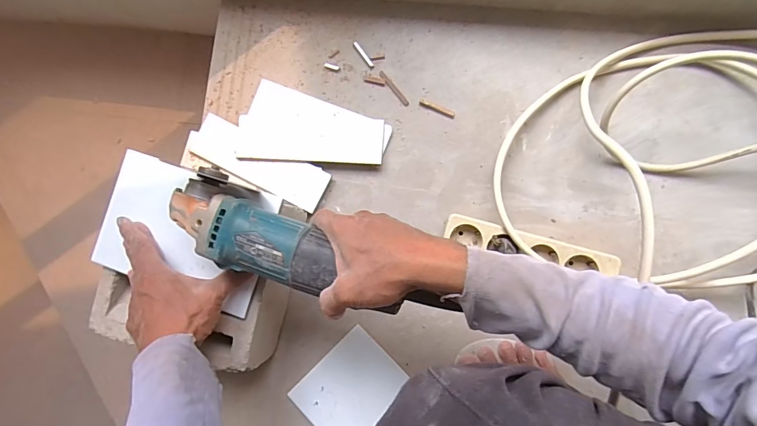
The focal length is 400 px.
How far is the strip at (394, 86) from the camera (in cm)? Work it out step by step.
Opposite edges: (379, 71), (409, 105)
True size: about 6.0 cm
Apparent size = sqrt((409 - 379)^2 + (105 - 71)^2) = 45 px
Depth = focal length * true size / apparent size = 400 * 6.0 / 45 = 53.3 cm
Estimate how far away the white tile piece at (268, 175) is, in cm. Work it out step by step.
Opposite edges: (192, 131), (322, 197)
True size: about 19.8 cm
Apparent size = sqrt((322 - 192)^2 + (197 - 131)^2) = 146 px
Depth = focal length * true size / apparent size = 400 * 19.8 / 146 = 54.2 cm
